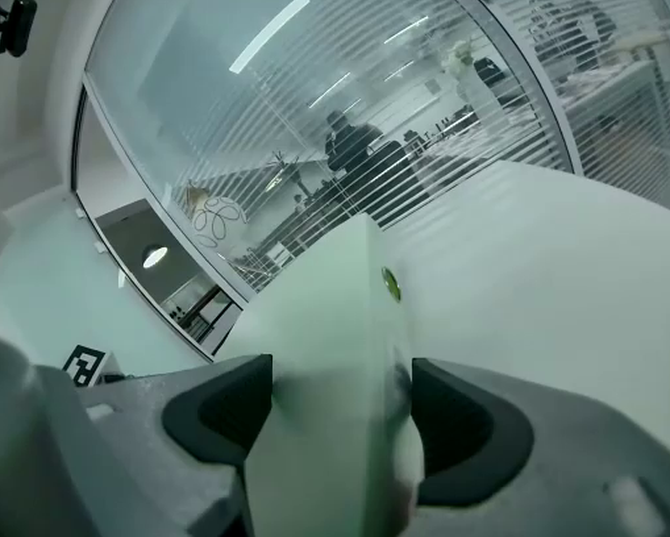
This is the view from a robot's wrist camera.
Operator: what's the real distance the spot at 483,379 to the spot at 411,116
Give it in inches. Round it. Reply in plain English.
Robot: The estimated distance from the spot at 411,116 to the spot at 483,379 is 18 inches.
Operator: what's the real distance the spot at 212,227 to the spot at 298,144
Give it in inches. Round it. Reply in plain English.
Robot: The estimated distance from the spot at 298,144 to the spot at 212,227 is 11 inches.
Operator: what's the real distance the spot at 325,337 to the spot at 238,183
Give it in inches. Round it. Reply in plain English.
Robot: The estimated distance from the spot at 238,183 to the spot at 325,337 is 21 inches.
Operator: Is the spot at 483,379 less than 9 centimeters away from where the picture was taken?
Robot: Yes.
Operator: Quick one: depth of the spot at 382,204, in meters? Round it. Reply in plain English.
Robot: The depth of the spot at 382,204 is 0.43 meters.
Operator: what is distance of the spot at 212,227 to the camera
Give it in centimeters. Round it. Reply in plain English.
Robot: The spot at 212,227 is at a depth of 39 centimeters.
